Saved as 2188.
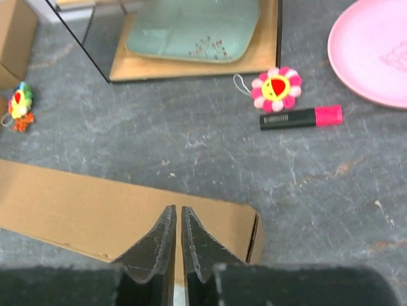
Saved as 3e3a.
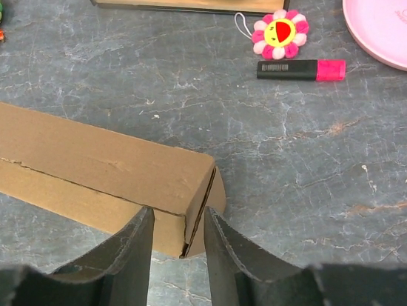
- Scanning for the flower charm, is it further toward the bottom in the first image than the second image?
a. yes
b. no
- a
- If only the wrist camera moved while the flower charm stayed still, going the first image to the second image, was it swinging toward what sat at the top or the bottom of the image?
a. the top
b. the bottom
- b
